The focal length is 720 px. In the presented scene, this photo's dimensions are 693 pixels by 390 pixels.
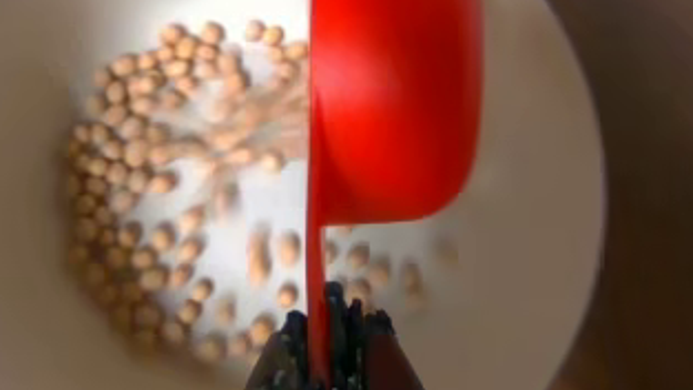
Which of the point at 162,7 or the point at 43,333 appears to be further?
the point at 162,7

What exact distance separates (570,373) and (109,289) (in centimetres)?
17.8

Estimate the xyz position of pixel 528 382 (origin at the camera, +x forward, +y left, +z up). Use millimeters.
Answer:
(177, -43, -44)

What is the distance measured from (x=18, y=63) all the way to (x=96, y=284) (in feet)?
0.222

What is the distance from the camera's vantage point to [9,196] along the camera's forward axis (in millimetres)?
188

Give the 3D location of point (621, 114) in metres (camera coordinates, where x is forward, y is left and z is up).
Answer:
(0.312, -0.117, 0.035)

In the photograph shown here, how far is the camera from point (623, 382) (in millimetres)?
293

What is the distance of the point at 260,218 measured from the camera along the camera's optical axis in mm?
228

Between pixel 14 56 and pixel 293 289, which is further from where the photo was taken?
pixel 293 289

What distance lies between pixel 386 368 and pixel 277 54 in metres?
0.167

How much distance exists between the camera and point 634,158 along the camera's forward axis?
1.017 feet

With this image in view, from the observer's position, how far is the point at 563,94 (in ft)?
0.632

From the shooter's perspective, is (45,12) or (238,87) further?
(238,87)

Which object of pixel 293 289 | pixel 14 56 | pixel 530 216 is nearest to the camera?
pixel 14 56

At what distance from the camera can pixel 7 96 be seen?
0.182m

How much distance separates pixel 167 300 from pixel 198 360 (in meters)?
0.020

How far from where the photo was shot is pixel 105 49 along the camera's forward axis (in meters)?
0.214

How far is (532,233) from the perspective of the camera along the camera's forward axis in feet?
0.663

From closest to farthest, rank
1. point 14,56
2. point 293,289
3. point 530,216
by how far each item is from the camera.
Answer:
point 14,56
point 530,216
point 293,289

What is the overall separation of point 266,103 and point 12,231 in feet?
0.285

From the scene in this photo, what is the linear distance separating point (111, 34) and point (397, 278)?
0.116 meters

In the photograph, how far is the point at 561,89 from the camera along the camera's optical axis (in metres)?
0.193

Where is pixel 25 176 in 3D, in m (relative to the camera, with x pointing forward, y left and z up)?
(0.195, 0.089, 0.005)
